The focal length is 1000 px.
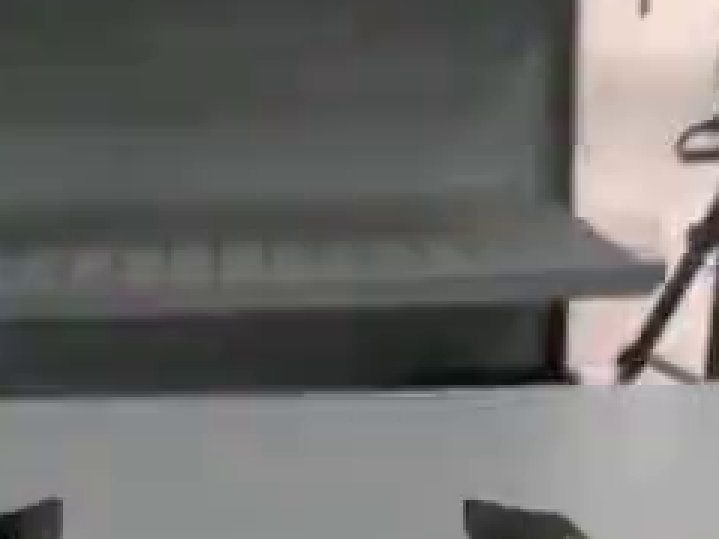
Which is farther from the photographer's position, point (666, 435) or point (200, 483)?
point (666, 435)

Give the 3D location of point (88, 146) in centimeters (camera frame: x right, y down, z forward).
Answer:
(-37.8, -17.2, 134.2)

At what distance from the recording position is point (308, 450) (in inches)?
20.66

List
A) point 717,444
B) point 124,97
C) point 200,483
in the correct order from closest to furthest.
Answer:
point 200,483 < point 717,444 < point 124,97

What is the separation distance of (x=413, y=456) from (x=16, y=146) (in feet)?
3.23

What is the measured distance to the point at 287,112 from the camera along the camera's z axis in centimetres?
138.1

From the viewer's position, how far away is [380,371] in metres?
1.47

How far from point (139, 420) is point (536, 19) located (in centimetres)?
102.8

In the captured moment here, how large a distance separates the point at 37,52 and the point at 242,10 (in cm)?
28.4

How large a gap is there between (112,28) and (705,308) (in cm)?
93.3

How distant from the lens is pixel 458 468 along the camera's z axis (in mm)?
513

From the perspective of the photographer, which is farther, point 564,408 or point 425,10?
point 425,10

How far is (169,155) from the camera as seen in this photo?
1365mm

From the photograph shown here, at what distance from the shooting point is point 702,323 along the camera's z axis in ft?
5.01

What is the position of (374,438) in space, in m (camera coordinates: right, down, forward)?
(0.006, 0.090, 0.540)

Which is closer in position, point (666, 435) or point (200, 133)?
point (666, 435)

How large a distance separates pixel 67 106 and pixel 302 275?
1.582ft

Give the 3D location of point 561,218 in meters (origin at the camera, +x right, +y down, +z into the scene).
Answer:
(0.251, -0.066, 1.332)

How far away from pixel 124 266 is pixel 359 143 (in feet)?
1.46

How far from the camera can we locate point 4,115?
1313 mm

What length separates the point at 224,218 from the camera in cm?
129.9

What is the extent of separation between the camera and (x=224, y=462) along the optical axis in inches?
19.90

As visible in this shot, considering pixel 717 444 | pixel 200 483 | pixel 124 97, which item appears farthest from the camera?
pixel 124 97
